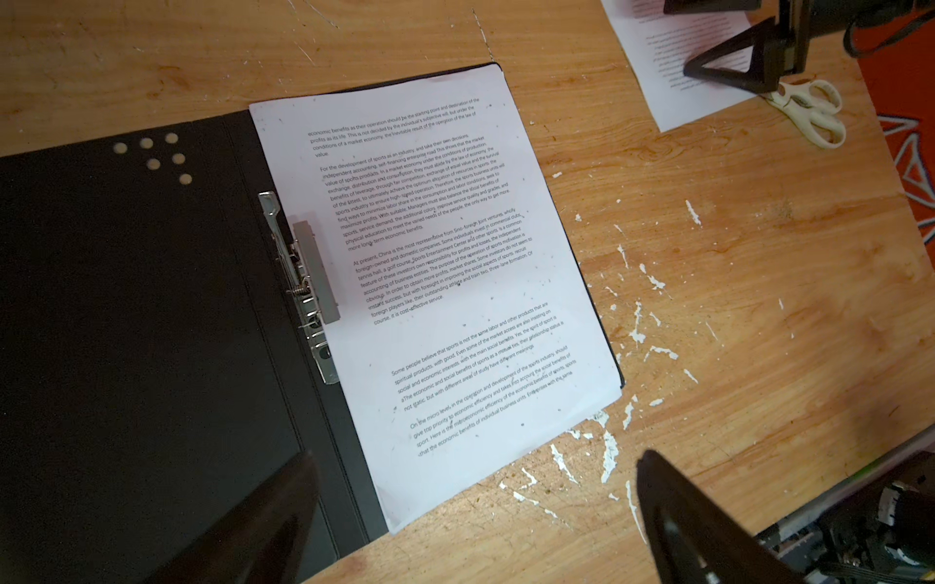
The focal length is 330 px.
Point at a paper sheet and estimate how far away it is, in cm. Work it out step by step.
Pixel: (475, 363)
Edge pixels: (383, 87), (508, 463)
Size in pixels = sqrt((508 - 383)^2 + (463 - 87)^2) = 396 px
Physical size: about 30.9 cm
Distance from the camera = focal length * physical size / size in pixels = 330 * 30.9 / 396 = 25.8 cm
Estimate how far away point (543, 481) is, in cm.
26.5
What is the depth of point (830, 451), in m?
0.348
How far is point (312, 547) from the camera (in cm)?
21.8
